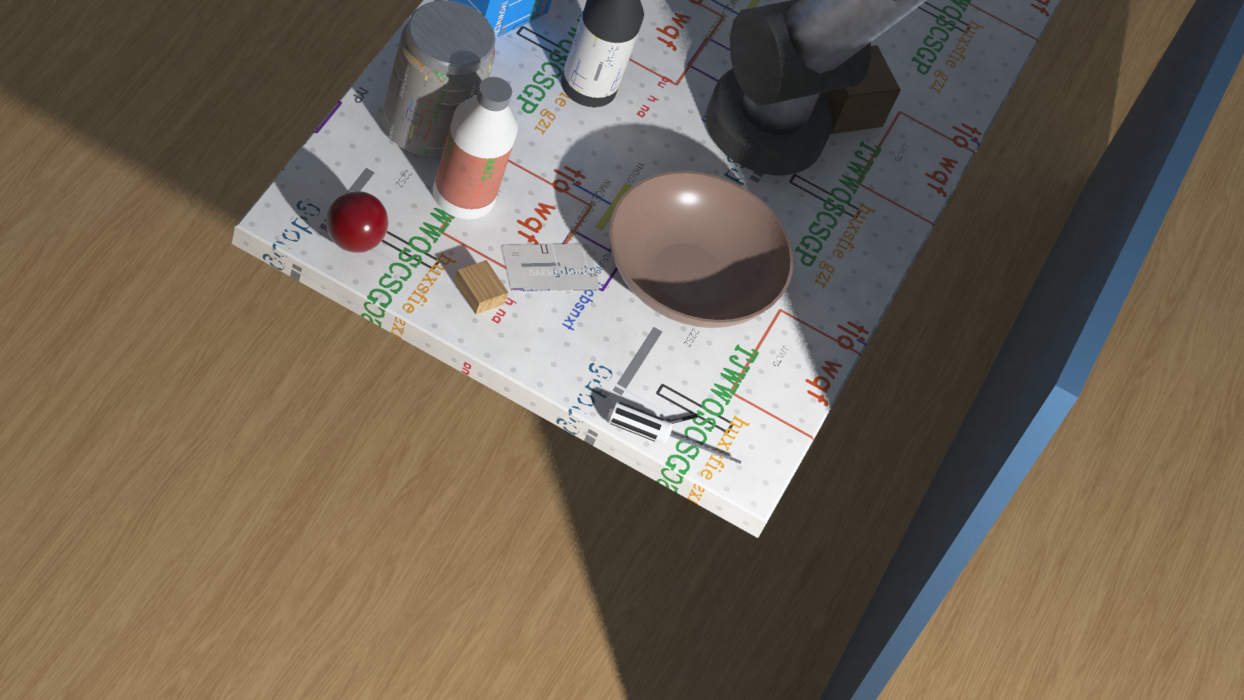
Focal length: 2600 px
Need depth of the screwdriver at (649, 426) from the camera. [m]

2.33 m

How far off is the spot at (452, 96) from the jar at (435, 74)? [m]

0.03 m

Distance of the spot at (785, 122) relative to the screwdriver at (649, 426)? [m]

0.38 m

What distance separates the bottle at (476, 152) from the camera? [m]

2.37 m

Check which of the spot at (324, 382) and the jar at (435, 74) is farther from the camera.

the spot at (324, 382)

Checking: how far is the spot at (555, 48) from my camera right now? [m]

2.60 m

